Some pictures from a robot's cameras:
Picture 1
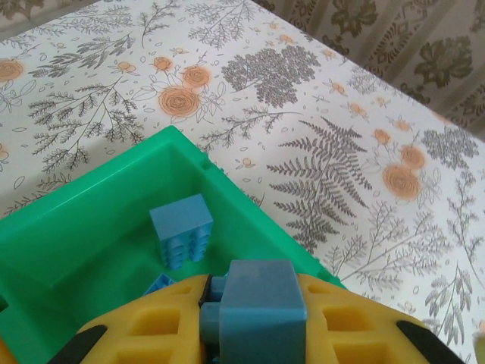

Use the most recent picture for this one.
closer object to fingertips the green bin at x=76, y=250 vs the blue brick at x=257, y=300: The blue brick.
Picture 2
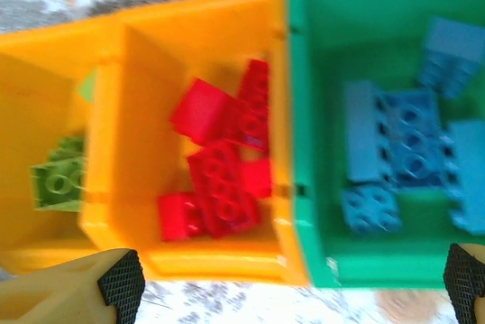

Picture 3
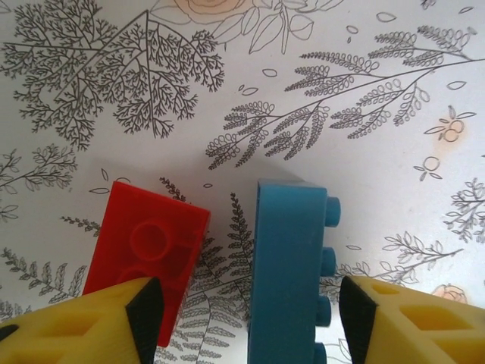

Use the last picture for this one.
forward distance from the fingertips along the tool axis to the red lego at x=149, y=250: 0.7 centimeters.
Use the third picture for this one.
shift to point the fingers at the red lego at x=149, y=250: Left 3.3 centimeters / up 1.0 centimeters.
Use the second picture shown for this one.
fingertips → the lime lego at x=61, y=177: 23.2 centimeters.
